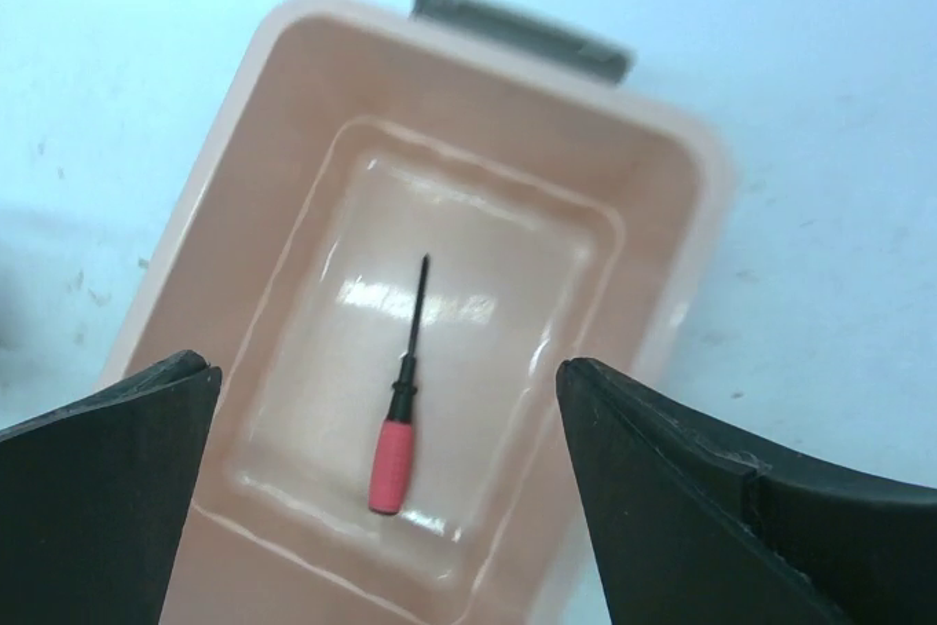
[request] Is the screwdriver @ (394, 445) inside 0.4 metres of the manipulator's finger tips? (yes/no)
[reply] Yes.
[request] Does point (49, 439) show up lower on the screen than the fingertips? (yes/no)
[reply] Yes.
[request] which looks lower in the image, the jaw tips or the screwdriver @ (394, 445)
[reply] The screwdriver @ (394, 445).
